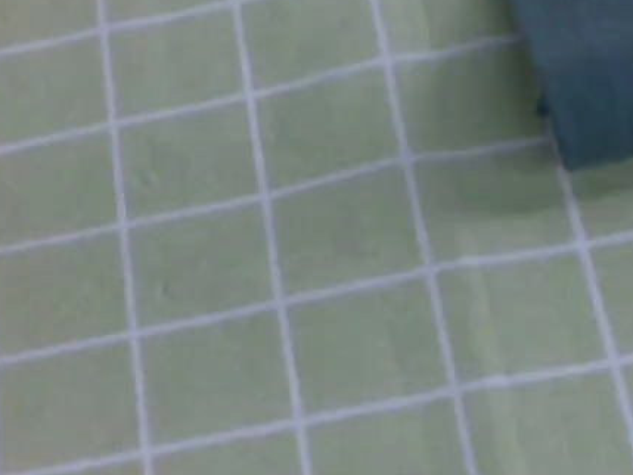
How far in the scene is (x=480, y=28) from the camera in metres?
0.441

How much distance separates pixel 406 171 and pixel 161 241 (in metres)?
0.082

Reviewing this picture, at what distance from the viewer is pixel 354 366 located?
1.311ft

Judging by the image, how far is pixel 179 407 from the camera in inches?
15.96

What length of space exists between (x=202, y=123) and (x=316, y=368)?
0.319 feet

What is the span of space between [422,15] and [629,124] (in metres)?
0.082

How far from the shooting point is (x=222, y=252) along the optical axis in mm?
424

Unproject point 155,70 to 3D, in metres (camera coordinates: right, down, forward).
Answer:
(-0.055, -0.058, 0.459)

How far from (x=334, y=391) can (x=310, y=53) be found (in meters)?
0.120

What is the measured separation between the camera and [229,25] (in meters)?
0.461

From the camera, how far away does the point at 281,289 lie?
0.415 metres

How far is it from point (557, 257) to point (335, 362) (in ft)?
0.243

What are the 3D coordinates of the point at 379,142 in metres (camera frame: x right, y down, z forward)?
(0.021, -0.031, 0.430)

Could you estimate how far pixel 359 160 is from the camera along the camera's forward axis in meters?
0.429

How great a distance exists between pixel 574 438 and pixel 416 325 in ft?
0.191

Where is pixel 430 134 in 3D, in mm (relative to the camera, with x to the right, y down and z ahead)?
(37, -33, 428)

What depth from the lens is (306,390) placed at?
1.311 feet

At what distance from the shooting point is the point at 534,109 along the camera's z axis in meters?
0.424
